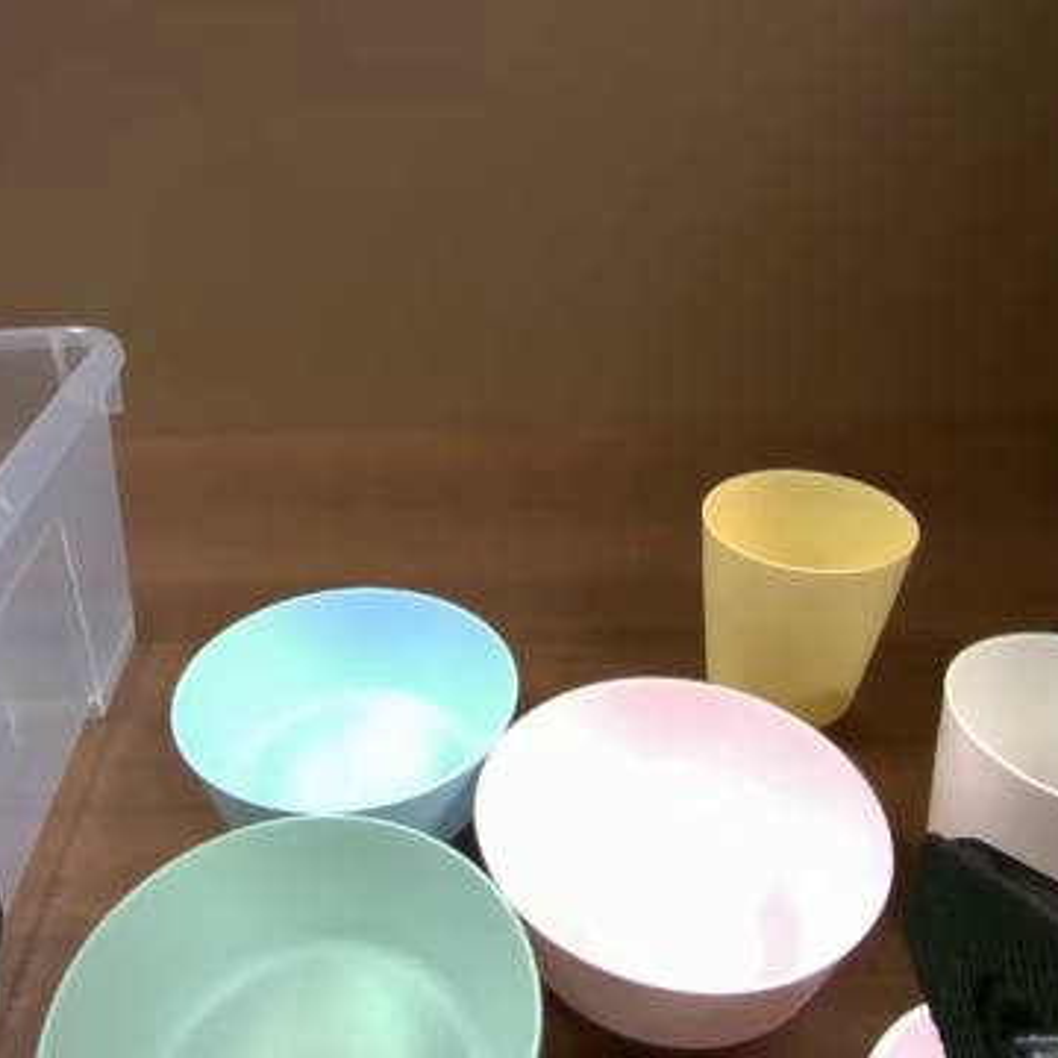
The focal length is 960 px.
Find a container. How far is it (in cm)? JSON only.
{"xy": [318, 941], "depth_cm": 28.8}
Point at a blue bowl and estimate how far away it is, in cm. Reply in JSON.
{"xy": [345, 700], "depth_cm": 39.0}
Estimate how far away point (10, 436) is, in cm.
42.4
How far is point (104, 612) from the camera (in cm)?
39.7
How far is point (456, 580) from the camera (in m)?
0.479
